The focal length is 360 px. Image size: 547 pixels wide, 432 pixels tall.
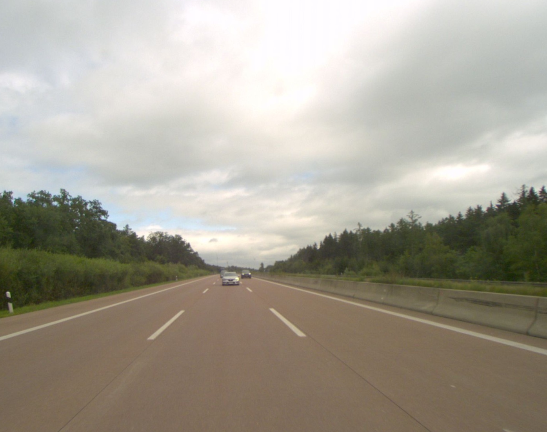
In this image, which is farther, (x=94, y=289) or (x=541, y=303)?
(x=94, y=289)

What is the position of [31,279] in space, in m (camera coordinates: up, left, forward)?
(-3.75, 14.80, 19.59)

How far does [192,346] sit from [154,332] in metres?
2.43

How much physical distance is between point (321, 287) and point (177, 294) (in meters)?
10.3

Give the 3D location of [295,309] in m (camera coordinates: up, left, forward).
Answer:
(-3.83, -0.79, 14.36)

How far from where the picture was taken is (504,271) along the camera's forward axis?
5551 centimetres

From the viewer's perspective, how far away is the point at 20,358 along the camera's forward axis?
633 cm

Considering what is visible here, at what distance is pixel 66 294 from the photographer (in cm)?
2476

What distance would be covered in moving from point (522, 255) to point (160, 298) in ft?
172

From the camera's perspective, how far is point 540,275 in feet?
165

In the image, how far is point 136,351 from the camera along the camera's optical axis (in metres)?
7.01

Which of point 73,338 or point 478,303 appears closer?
point 73,338

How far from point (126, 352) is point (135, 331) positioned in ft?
8.78

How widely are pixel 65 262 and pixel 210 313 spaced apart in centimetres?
1787

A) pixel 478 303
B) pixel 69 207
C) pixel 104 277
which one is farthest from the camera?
pixel 69 207

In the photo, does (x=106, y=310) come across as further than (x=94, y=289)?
No

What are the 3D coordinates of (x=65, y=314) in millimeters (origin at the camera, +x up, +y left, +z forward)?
(-4094, 8883, 13640)

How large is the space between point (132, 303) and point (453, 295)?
14.9 meters

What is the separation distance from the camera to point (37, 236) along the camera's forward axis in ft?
171

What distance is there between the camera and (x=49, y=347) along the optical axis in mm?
7257

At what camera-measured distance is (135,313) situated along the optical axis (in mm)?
13642

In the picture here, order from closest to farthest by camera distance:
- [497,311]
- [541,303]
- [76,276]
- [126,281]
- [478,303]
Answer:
[541,303], [497,311], [478,303], [76,276], [126,281]

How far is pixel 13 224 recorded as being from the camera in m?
50.2
